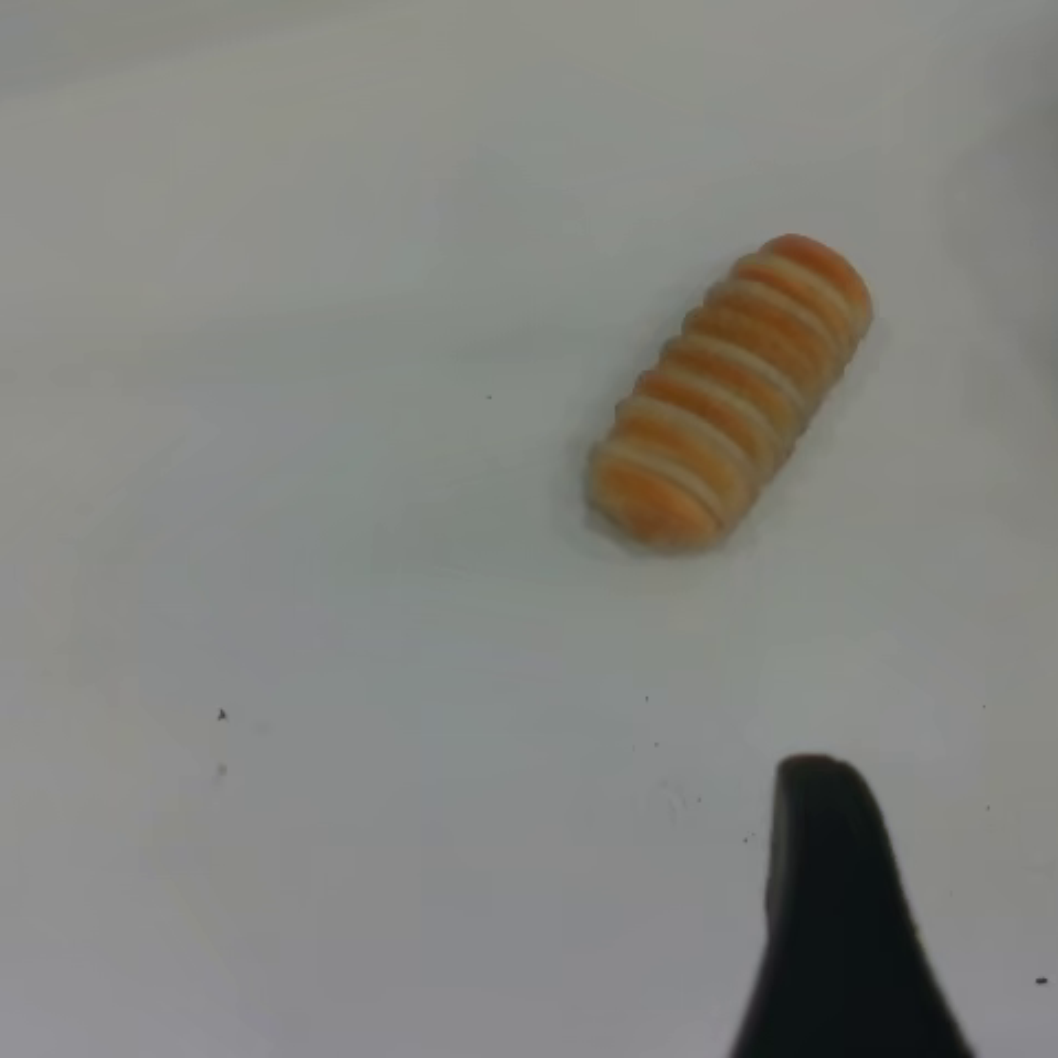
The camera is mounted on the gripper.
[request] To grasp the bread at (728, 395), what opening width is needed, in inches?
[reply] 2.5
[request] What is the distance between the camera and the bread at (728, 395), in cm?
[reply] 50.6
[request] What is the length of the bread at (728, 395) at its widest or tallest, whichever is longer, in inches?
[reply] 5.6
